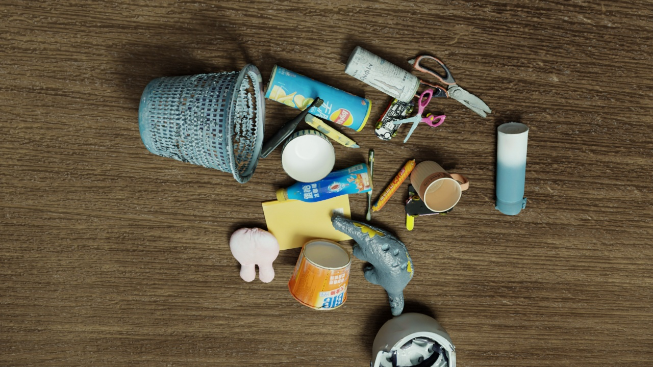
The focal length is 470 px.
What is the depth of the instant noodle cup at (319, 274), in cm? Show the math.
Opposite edges: (319, 238), (319, 309)
True span ≈ 17.1 cm
Span in pixels = 309 − 238 = 71 px
Depth = focal length × true span ÷ span in pixels = 470 × 17.1 ÷ 71 = 113.2 cm
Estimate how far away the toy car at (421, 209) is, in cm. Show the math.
Opposite edges: (404, 209), (452, 208)
True span ≈ 11.5 cm
Span in pixels = √((452 − 404)² + (209 − 208)²) = 48 px
Depth = focal length × true span ÷ span in pixels = 470 × 11.5 ÷ 48 = 112.6 cm
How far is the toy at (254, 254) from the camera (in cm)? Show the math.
Opposite edges: (250, 227), (250, 281)
True span ≈ 13.3 cm
Span in pixels = 281 − 227 = 54 px
Depth = focal length × true span ÷ span in pixels = 470 × 13.3 ÷ 54 = 115.8 cm
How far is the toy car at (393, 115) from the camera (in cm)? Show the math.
Opposite edges: (412, 100), (384, 140)
True span ≈ 10.5 cm
Span in pixels = √((412 − 384)² + (140 − 100)²) = 49 px
Depth = focal length × true span ÷ span in pixels = 470 × 10.5 ÷ 49 = 100.7 cm
